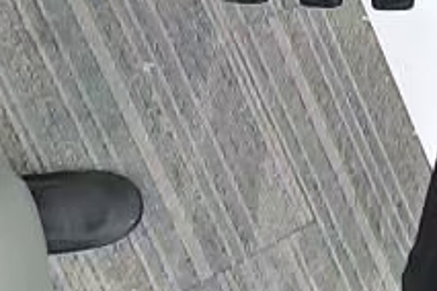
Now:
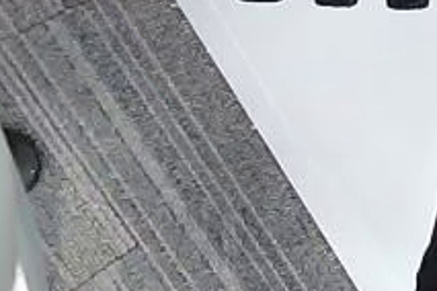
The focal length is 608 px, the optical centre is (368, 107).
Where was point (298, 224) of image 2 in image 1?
out of view
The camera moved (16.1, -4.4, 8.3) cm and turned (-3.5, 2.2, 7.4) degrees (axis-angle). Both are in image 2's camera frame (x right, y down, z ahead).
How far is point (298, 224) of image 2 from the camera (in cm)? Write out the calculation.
Same point in image 1: out of view, so can't triangulate
Estimated depth ≈ 63.9 cm
